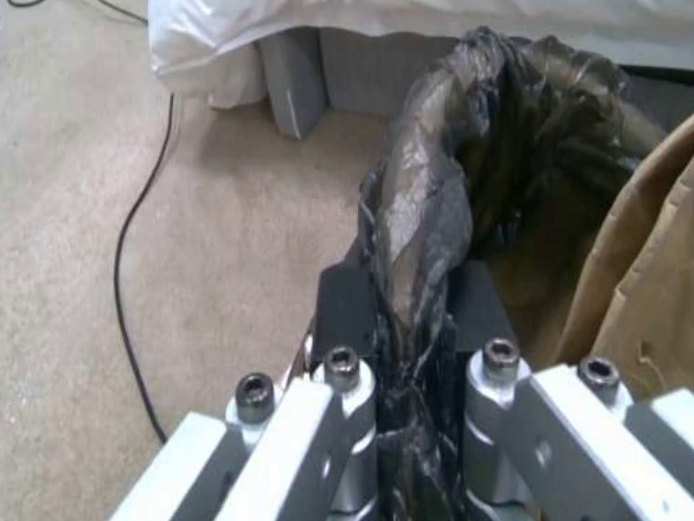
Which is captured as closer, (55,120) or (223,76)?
(223,76)

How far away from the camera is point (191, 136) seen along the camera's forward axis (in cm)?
91.4

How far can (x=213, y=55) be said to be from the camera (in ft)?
2.275

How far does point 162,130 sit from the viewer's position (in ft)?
3.073

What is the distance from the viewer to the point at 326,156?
2.752 feet

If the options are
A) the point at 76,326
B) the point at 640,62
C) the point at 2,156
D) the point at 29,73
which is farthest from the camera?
the point at 29,73

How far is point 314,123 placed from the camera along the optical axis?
88.1 cm

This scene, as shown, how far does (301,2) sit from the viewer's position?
655 millimetres

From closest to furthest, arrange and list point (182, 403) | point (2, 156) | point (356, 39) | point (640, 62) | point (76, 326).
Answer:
point (640, 62)
point (182, 403)
point (76, 326)
point (356, 39)
point (2, 156)

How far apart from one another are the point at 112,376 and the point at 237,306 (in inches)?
7.23

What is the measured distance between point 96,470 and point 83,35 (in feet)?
3.267

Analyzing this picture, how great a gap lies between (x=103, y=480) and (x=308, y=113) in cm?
55.5

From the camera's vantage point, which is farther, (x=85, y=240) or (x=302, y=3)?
(x=85, y=240)

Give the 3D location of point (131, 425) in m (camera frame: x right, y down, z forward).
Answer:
(-0.281, 0.161, 0.597)

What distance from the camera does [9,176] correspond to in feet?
2.976

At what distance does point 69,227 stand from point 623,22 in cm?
87.2

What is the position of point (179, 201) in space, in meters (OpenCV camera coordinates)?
(-0.300, -0.080, 0.816)

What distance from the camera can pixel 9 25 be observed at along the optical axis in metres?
1.284

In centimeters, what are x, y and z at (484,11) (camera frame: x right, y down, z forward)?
(16.3, -22.1, 52.2)

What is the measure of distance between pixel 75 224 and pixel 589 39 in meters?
0.837

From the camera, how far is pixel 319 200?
77.8 cm

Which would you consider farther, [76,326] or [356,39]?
[356,39]

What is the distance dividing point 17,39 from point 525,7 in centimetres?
135.1
